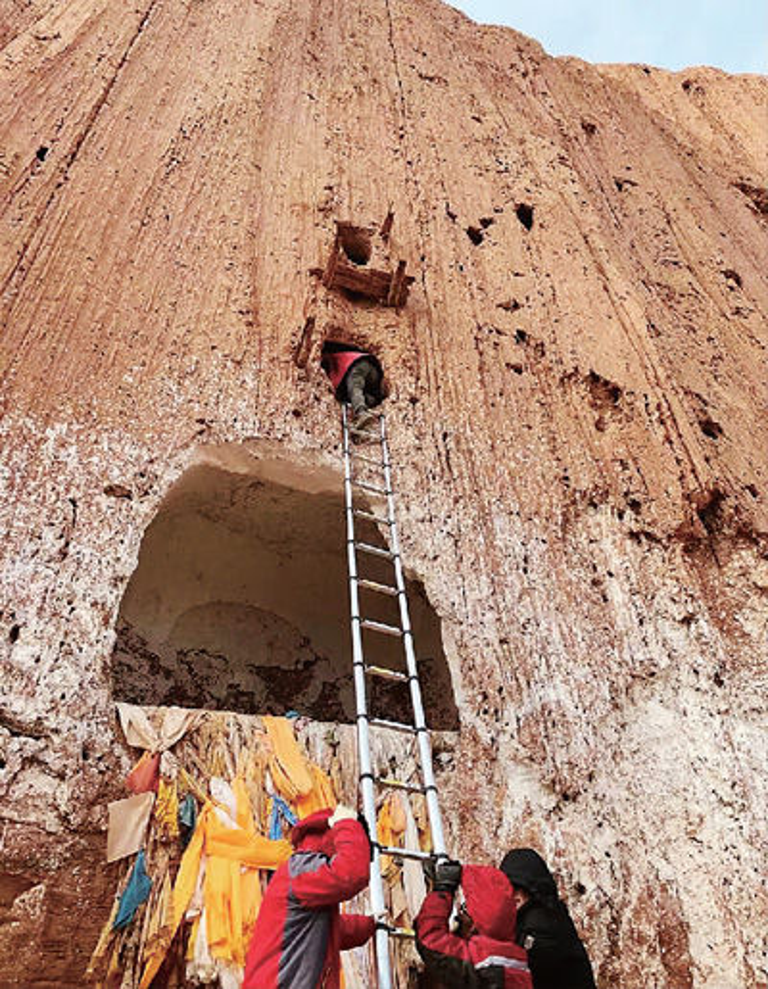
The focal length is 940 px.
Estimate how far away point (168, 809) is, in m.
4.262
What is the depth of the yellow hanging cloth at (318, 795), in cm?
462.5
